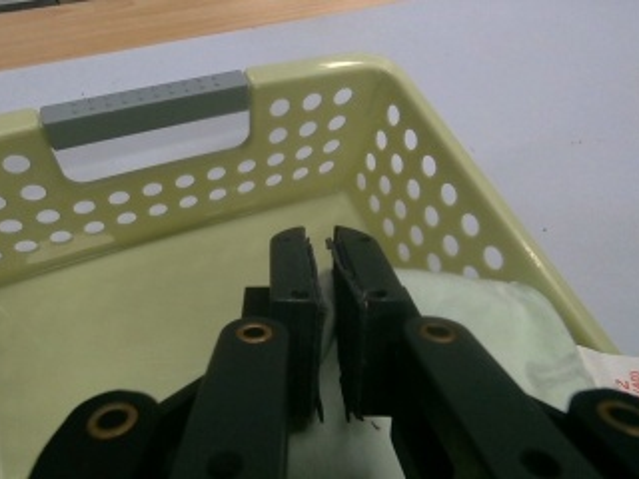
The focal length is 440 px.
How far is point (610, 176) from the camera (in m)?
0.278
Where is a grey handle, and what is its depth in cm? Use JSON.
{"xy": [96, 118], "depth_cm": 15.8}
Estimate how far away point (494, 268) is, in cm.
15.9
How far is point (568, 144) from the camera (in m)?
0.289
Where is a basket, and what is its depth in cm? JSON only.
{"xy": [46, 286], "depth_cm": 20.5}
